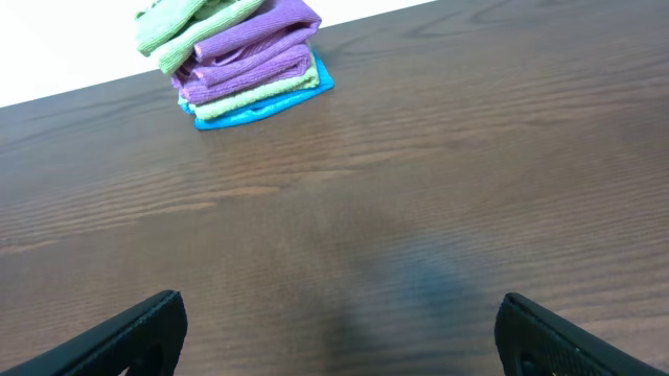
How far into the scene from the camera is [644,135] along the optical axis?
282 millimetres

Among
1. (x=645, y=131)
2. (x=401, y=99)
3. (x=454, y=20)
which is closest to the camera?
(x=645, y=131)

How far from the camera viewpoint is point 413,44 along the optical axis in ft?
1.511

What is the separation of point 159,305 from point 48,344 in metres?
0.254

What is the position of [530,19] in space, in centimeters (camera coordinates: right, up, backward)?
(25.8, 22.6, -44.9)

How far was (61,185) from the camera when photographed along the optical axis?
38.6cm

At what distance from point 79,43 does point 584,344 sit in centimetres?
71.6

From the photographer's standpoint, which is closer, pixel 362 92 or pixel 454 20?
pixel 362 92

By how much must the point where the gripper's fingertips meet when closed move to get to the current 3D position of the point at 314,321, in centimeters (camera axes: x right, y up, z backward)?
(-1.4, -5.5, -13.1)

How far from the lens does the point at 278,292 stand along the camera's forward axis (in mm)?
246

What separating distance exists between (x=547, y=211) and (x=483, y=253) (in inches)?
2.43

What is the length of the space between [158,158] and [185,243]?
14.5 cm

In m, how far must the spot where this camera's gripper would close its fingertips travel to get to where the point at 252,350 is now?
0.155

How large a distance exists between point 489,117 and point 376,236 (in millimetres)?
174

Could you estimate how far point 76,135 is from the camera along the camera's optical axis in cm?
46.1

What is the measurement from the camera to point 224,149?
0.375 metres

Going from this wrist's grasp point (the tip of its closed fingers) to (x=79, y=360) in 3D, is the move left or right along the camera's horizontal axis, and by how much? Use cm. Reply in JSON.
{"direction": "left", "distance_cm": 4.4}

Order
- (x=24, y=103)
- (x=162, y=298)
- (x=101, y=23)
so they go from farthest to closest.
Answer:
1. (x=24, y=103)
2. (x=101, y=23)
3. (x=162, y=298)

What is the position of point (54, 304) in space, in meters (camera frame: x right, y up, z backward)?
(-0.230, -0.095, -0.274)

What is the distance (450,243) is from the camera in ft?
0.809

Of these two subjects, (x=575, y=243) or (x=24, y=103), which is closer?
(x=575, y=243)

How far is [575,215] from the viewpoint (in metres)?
0.244

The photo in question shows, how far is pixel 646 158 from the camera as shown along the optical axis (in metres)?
0.266

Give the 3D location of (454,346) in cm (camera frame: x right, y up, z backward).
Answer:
(7.0, -9.4, -20.1)

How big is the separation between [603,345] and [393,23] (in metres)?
0.534

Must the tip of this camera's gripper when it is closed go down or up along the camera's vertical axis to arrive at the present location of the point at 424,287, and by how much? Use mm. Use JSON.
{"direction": "down", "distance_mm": 33}
